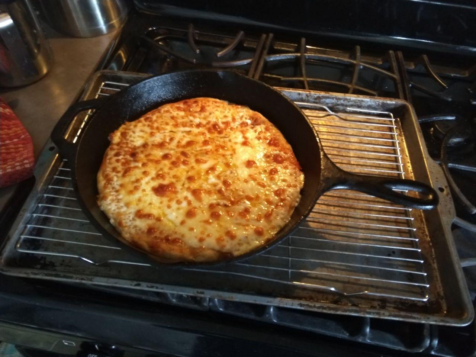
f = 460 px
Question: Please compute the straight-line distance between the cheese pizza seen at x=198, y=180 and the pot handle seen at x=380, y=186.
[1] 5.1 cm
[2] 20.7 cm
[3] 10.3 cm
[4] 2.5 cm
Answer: 2

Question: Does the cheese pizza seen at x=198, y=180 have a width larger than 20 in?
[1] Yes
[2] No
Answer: 2

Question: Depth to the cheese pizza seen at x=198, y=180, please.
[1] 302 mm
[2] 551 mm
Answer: 2

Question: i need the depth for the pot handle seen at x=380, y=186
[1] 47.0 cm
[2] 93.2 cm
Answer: 1

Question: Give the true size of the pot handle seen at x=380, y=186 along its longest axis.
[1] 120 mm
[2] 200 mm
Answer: 1

